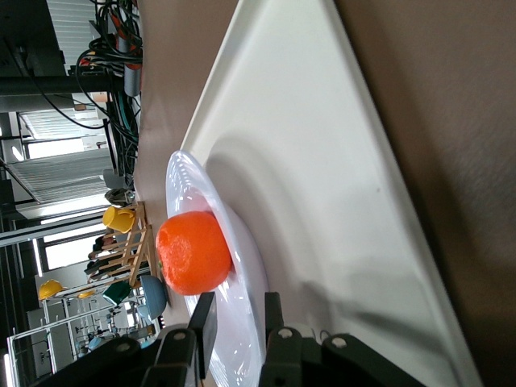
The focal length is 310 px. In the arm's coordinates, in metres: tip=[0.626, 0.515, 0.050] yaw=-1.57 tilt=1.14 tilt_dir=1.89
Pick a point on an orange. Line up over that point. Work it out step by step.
Orange: at (190, 242)
Spot straight below the gripper: (246, 305)
Gap right in the picture ≈ -0.074 m
Gap up in the picture ≈ 0.001 m
Picture right, in the arm's axes = (cos(yaw), sin(yaw)) = (cos(-1.57), sin(-1.57)) = (0.001, -1.000)
Picture up, in the arm's axes = (-sin(yaw), cos(yaw)) = (1.000, 0.001)
Move = gap right · picture right + gap up · picture up = -0.074 · (0.001, -1.000) + 0.001 · (1.000, 0.001) = (0.001, 0.074) m
Target = tip + move = (0.626, 0.515) + (0.001, 0.074) = (0.627, 0.589) m
Distance to move = √(0.001² + 0.074²) = 0.074 m
Lined up before moving (within 0.02 m)? 0.074 ≥ 0.02, so no
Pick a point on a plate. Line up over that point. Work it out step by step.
Plate: at (239, 350)
Spot straight below the gripper: (246, 305)
Gap right in the picture ≈ -0.036 m
Gap up in the picture ≈ -0.076 m
Picture right, in the arm's axes = (cos(yaw), sin(yaw)) = (cos(-1.57), sin(-1.57)) = (0.001, -1.000)
Picture up, in the arm's axes = (-sin(yaw), cos(yaw)) = (1.000, 0.001)
Move = gap right · picture right + gap up · picture up = -0.036 · (0.001, -1.000) + (-0.076) · (1.000, 0.001) = (-0.076, 0.036) m
Target = tip + move = (0.626, 0.515) + (-0.076, 0.036) = (0.550, 0.551) m
Distance to move = √((-0.076)² + 0.036²) = 0.084 m
Lined up before moving (within 0.02 m)? 0.084 ≥ 0.02, so no
